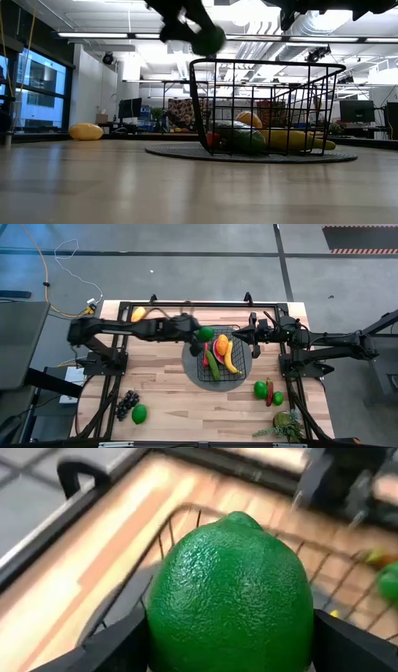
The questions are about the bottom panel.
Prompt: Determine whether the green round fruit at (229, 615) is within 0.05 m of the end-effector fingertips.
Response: yep

